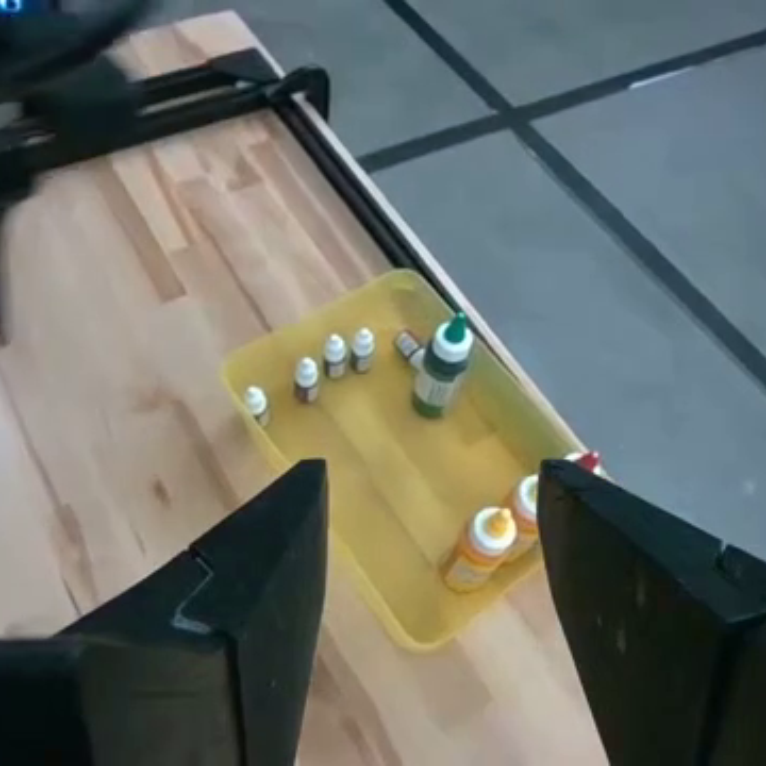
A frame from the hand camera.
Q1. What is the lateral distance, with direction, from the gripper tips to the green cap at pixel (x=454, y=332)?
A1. Right 4.2 centimetres

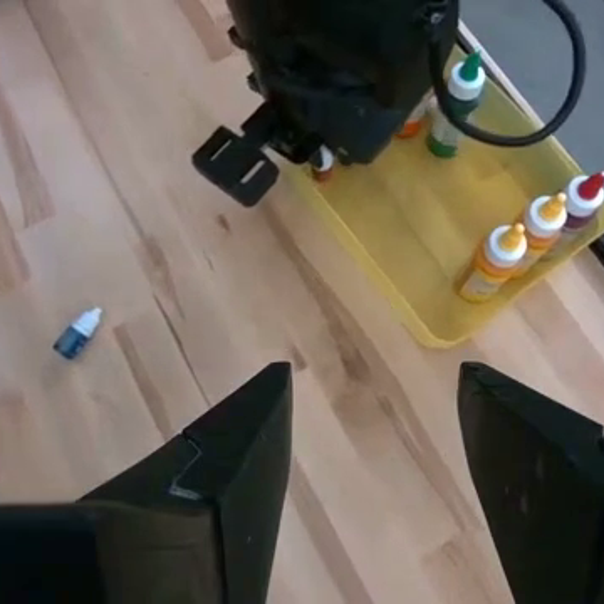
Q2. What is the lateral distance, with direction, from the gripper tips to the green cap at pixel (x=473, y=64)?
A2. Right 9.6 centimetres

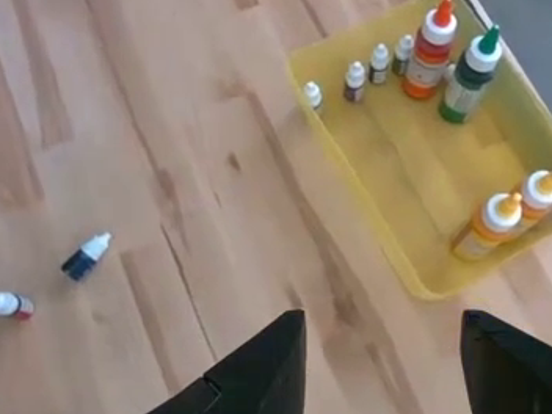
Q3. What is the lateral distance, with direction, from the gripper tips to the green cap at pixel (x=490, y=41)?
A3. Right 11.0 centimetres

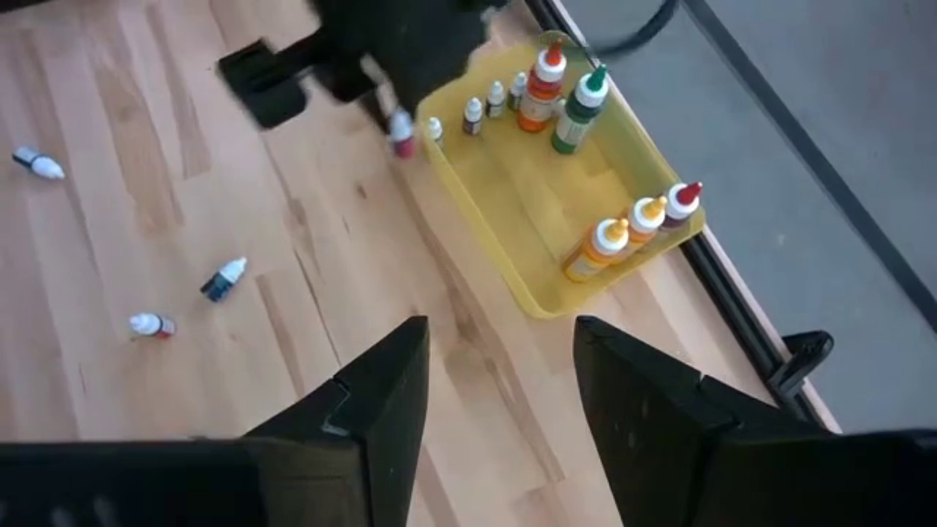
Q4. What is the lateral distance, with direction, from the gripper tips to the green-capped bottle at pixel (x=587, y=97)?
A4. Right 10.1 centimetres

